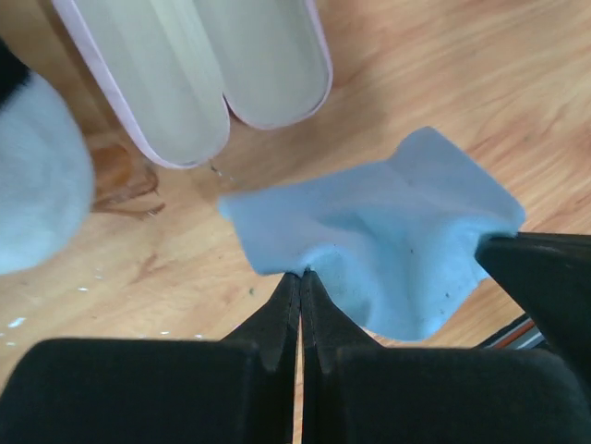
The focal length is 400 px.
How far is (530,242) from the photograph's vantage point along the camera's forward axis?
0.138m

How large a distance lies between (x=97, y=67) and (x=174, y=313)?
14.8 centimetres

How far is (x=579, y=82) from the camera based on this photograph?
30.2 centimetres

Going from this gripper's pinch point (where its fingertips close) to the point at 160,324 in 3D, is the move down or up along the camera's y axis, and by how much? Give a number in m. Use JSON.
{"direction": "down", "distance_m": 0.043}

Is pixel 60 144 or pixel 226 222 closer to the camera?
pixel 60 144

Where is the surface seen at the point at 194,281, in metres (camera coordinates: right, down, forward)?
(-0.063, 0.037, 0.248)

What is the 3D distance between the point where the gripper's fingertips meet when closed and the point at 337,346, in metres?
0.071

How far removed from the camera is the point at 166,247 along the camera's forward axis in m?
0.237

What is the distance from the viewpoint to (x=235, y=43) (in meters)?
0.217

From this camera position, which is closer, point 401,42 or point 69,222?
point 69,222

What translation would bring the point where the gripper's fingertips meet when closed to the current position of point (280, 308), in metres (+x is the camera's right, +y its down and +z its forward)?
(-0.006, 0.002, -0.048)

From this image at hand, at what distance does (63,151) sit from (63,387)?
14.8 cm

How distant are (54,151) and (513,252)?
0.565ft

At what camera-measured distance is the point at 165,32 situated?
0.203 meters

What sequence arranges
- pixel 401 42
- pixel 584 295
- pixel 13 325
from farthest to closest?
pixel 401 42
pixel 13 325
pixel 584 295

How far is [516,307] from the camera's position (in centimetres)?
34.4

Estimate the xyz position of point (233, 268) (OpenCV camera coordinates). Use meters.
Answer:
(-0.040, 0.030, 0.254)

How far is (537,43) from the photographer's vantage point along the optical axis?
281 millimetres

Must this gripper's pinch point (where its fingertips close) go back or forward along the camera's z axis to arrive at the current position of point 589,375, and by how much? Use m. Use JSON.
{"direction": "back", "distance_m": 0.021}

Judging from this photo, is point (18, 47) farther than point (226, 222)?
No

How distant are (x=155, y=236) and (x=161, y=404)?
0.216 meters

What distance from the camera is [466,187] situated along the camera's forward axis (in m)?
0.161

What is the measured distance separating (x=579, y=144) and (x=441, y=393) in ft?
1.212

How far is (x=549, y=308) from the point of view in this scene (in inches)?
5.29

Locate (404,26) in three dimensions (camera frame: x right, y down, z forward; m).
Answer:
(0.068, -0.122, 0.247)

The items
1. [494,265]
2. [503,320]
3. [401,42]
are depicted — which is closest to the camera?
[494,265]

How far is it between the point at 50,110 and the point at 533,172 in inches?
12.69
